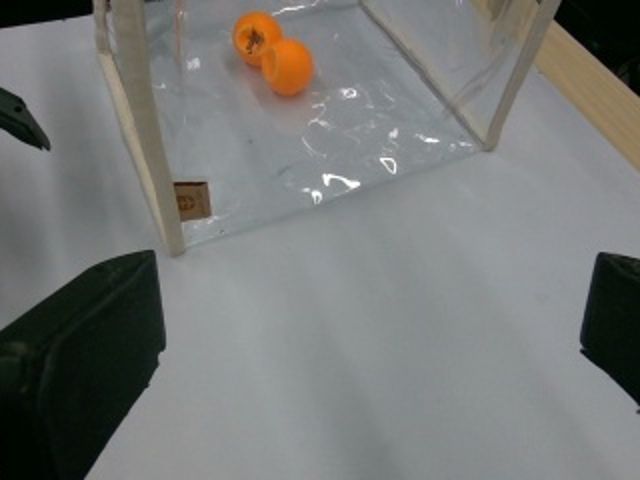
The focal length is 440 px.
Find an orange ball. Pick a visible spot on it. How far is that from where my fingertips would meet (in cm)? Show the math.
Where the fingertips would meet: pixel (369, 264), depth ≈ 11.2 cm
Orange ball: pixel (287, 57), depth ≈ 33.1 cm
Forward = object depth − fingertip depth = 33.1 − 11.2 = 21.9 cm
Right of the fingertips ≈ -4.6 cm
Down from the fingertips ≈ -14.5 cm
Straight-line distance = √(forward² + right² + down²) = √(21.9² + (-4.6)² + (-14.5)²) = 26.7 cm
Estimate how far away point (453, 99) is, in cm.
35.9
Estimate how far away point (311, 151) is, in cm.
32.3
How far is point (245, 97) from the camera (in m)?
0.346
